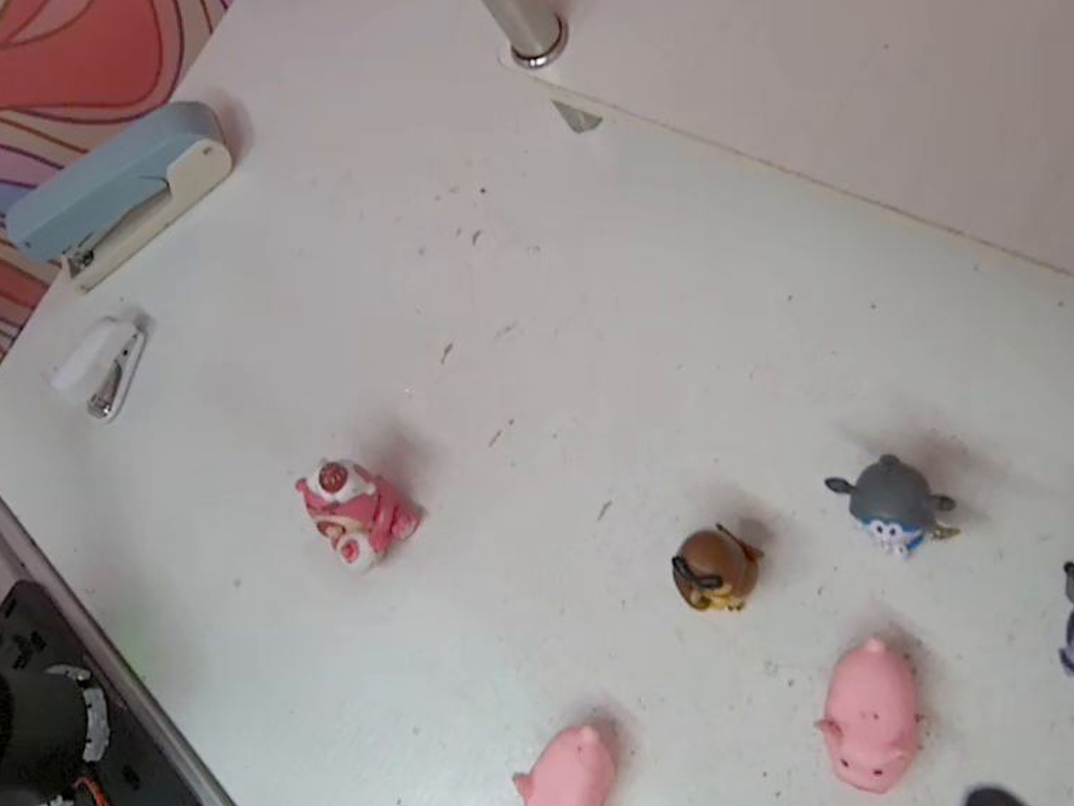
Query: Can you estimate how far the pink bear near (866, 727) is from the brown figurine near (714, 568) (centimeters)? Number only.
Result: 7.4
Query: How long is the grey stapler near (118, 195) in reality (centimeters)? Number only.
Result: 14.6
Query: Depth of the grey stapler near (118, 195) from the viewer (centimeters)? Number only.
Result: 62.8
